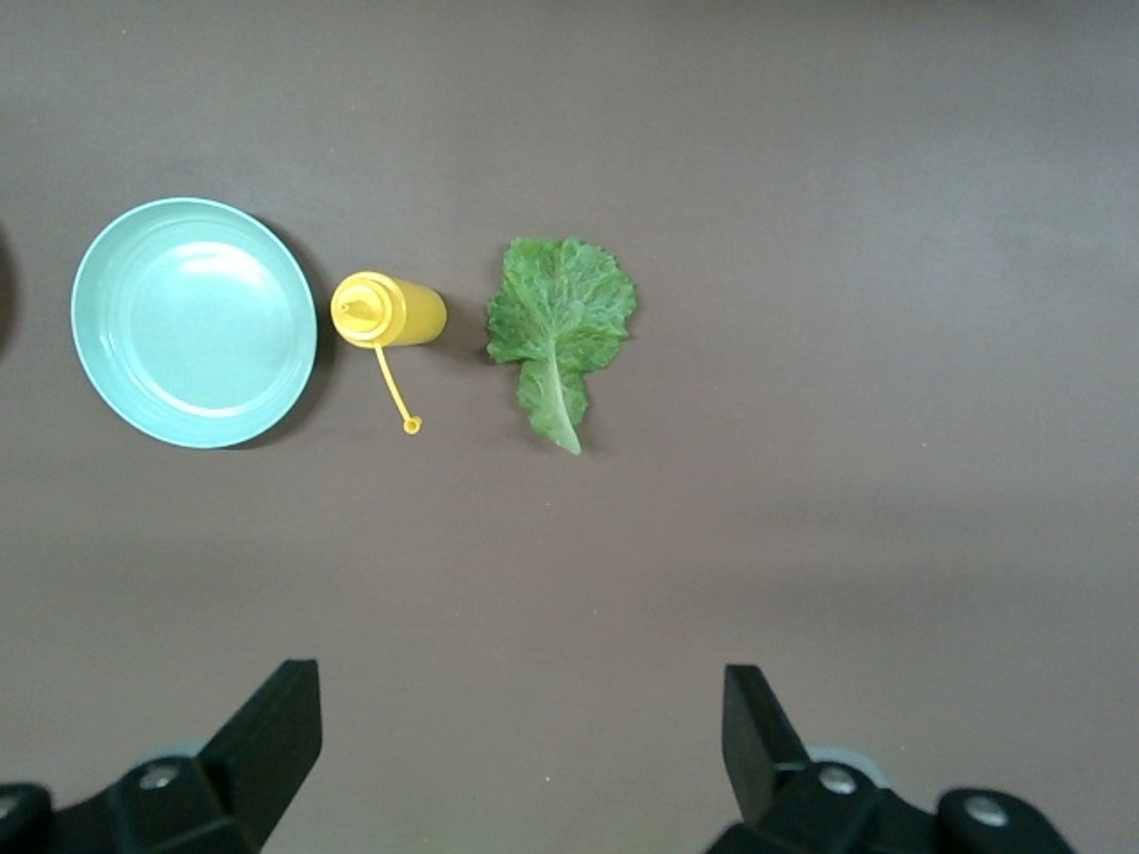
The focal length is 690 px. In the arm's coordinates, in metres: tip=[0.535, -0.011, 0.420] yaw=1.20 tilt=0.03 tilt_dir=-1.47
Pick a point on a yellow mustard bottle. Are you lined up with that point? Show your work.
Yellow mustard bottle: at (387, 308)
Where the gripper would land: (567, 443)
Error right in the image: about -0.108 m
Error up in the image: about 0.101 m
Image right, in the arm's axes = (cos(yaw), sin(yaw)) = (cos(1.20), sin(1.20)) = (0.362, 0.932)
Image up, in the arm's axes = (-sin(yaw), cos(yaw)) = (-0.932, 0.362)
Move = error right * image right + error up * image up = -0.108 * (0.362, 0.932) + 0.101 * (-0.932, 0.362) = (-0.133, -0.064) m
New position = tip + move = (0.535, -0.011) + (-0.133, -0.064) = (0.402, -0.075) m
Length of the move = sqrt((-0.133)^2 + (-0.064)^2) = 0.148 m
Lined up (within 0.02 m)? 0.148 >= 0.02, so no
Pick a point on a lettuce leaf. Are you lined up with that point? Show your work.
Lettuce leaf: at (559, 330)
Where the gripper would land: (567, 443)
Error right in the image: about -0.007 m
Error up in the image: about 0.089 m
Image right, in the arm's axes = (cos(yaw), sin(yaw)) = (cos(1.20), sin(1.20)) = (0.362, 0.932)
Image up, in the arm's axes = (-sin(yaw), cos(yaw)) = (-0.932, 0.362)
Move = error right * image right + error up * image up = -0.007 * (0.362, 0.932) + 0.089 * (-0.932, 0.362) = (-0.085, 0.026) m
New position = tip + move = (0.535, -0.011) + (-0.085, 0.026) = (0.450, 0.015) m
Length of the move = sqrt((-0.085)^2 + 0.026^2) = 0.089 m
Lined up (within 0.02 m)? 0.089 >= 0.02, so no
